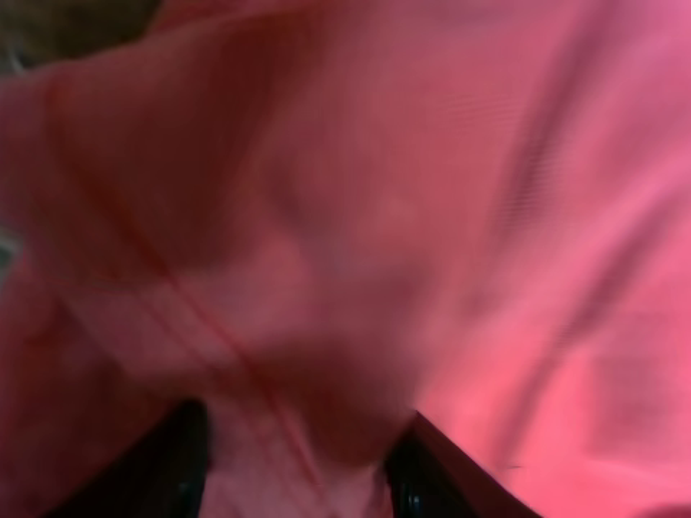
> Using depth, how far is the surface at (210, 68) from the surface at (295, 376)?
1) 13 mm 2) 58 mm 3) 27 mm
2
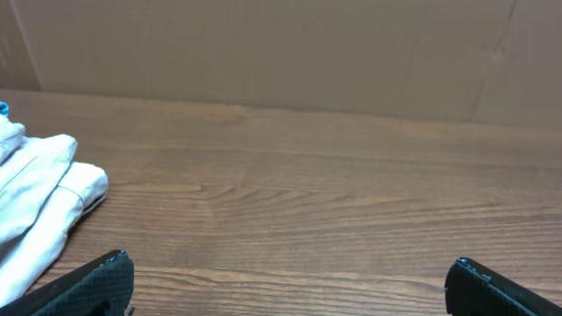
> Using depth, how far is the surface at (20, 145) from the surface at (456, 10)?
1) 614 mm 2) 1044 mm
1
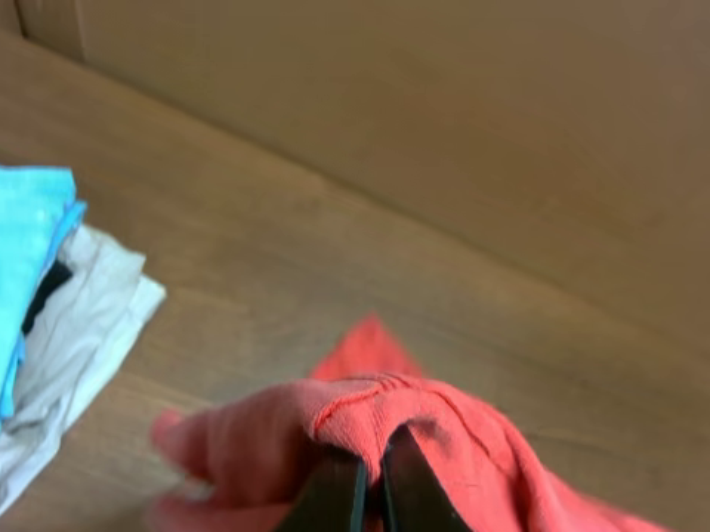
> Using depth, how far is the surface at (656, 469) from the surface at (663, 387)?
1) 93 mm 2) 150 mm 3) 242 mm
2
